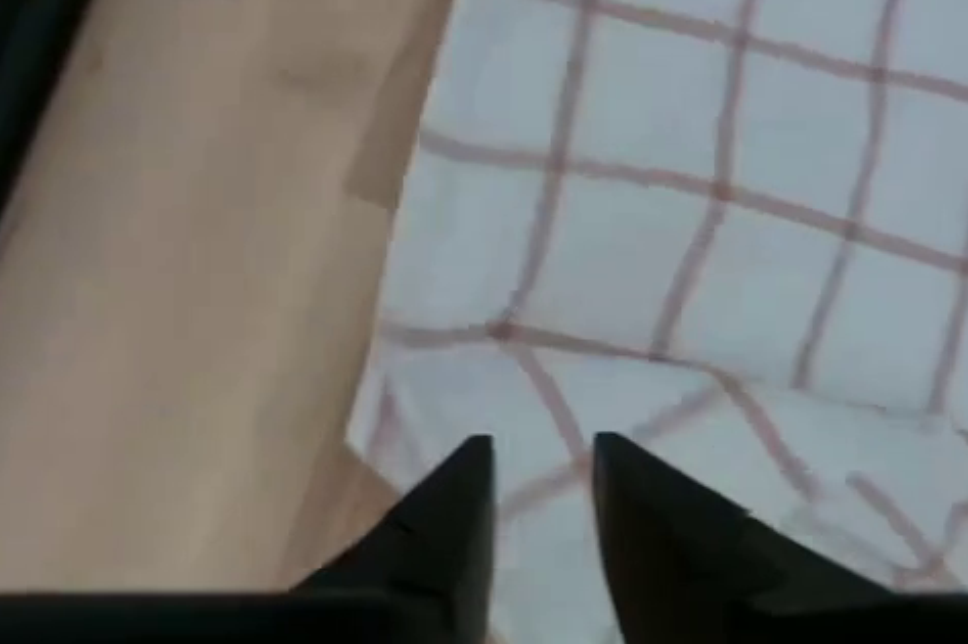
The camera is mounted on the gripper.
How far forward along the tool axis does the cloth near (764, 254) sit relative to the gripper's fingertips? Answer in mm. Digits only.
152
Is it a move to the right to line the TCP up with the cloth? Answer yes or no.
Yes
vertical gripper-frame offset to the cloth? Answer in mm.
6 up
